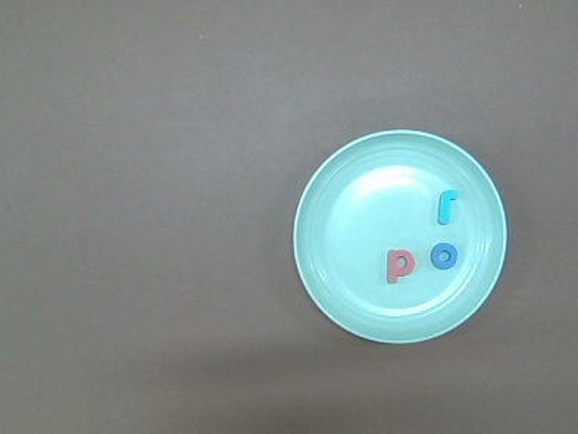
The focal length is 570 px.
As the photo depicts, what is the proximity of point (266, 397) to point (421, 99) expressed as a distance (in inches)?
12.88

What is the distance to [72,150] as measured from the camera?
1.858ft

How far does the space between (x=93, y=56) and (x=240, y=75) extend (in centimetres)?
14.2

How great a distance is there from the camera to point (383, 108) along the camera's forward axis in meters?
0.551

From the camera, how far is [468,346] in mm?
546

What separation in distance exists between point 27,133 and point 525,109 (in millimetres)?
480

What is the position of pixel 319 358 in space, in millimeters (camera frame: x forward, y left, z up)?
(554, -31, -140)

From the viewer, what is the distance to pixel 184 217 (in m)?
0.561

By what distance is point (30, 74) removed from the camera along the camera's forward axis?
569 millimetres

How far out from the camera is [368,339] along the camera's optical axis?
1.807ft

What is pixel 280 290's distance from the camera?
1.824 ft

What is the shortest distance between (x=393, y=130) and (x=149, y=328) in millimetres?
303

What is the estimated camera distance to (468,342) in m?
0.546

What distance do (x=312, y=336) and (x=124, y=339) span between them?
187 millimetres

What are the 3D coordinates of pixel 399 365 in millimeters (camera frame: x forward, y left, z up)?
(549, -109, -147)

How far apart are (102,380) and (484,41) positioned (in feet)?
1.630

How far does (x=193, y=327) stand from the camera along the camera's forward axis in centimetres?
56.0

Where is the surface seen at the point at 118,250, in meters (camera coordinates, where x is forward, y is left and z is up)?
(0.564, 0.167, -0.034)
